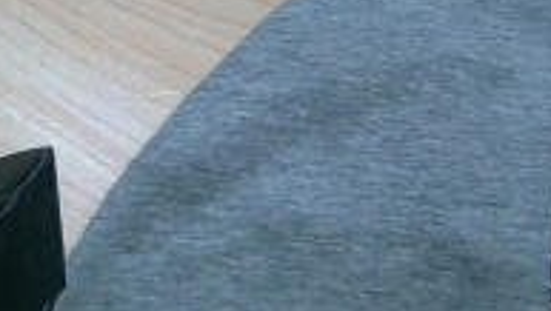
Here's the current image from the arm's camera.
Operator: Am I right that the grey beanie at column 449, row 212 is closer to the camera than the point at column 195, row 21, or not? True or false?
Robot: True.
Operator: Is the point at column 346, row 218 less than 0.3 m from the camera? True or false?
Robot: True.
Operator: How far away from the viewer does the point at column 92, row 149 sit?
Robot: 0.142 m.
Operator: The grey beanie at column 449, row 212 from the point at column 495, row 98, distance?
Robot: 0.030 m.
Operator: Estimate the true distance between the point at column 92, row 149 and the point at column 195, row 21.
Robot: 0.042 m.
